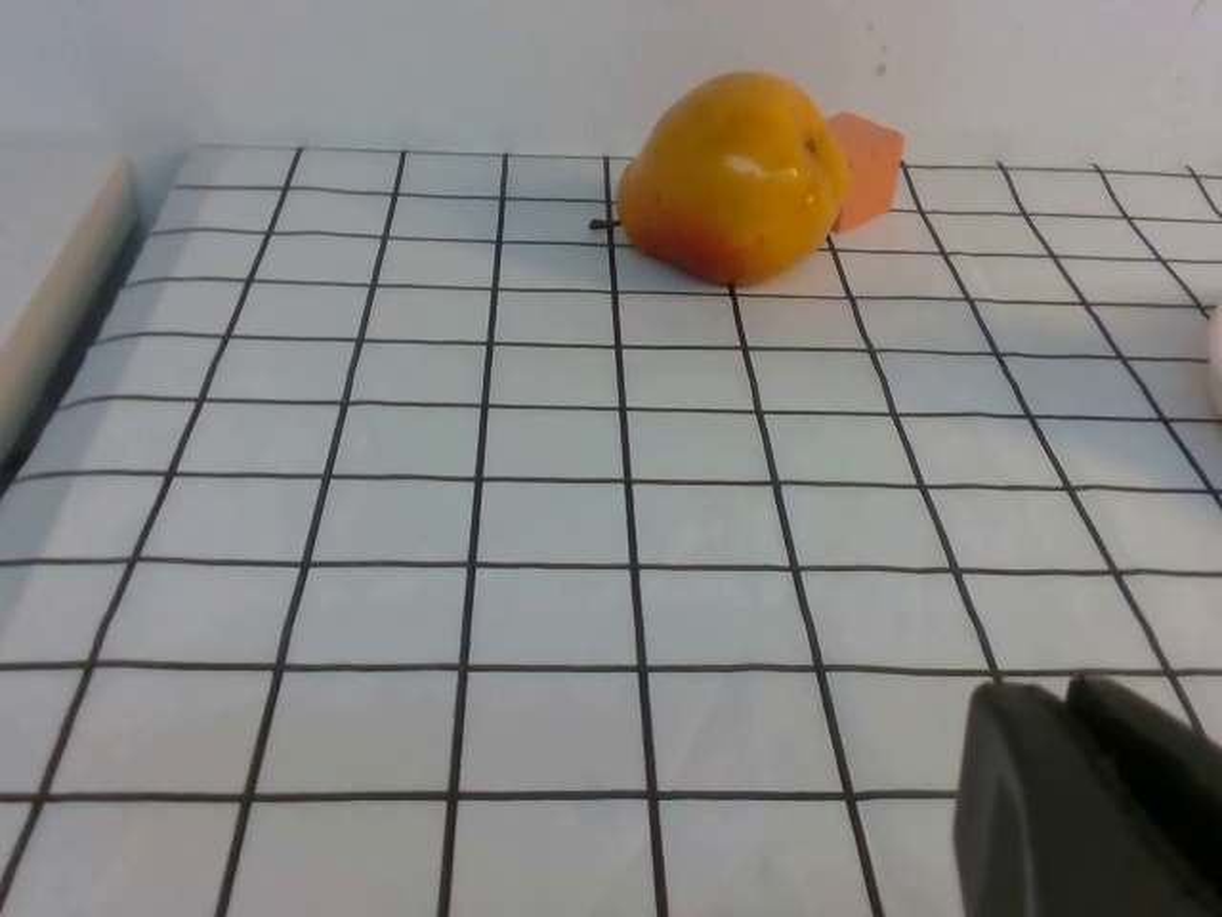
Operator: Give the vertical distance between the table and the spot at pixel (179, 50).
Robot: Relative to the table, the height of the spot at pixel (179, 50) is 0.044 m.
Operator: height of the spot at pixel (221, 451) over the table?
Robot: Measured up from the table, the spot at pixel (221, 451) is at 0.000 m.
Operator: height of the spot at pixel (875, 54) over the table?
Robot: The spot at pixel (875, 54) is 0.052 m above the table.
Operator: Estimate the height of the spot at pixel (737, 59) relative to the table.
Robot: The spot at pixel (737, 59) is 0.048 m above the table.
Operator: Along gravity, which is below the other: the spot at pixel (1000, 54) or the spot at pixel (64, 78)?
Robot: Of the spot at pixel (1000, 54) and the spot at pixel (64, 78), the spot at pixel (64, 78) is lower.
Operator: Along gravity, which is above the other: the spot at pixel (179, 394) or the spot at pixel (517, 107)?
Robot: The one that's higher is the spot at pixel (517, 107).
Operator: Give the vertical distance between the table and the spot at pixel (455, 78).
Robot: Relative to the table, the height of the spot at pixel (455, 78) is 0.035 m.
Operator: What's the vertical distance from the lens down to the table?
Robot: The lens's height over the table is 0.247 m.
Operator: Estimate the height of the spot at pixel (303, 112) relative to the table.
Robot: Measured up from the table, the spot at pixel (303, 112) is at 0.016 m.
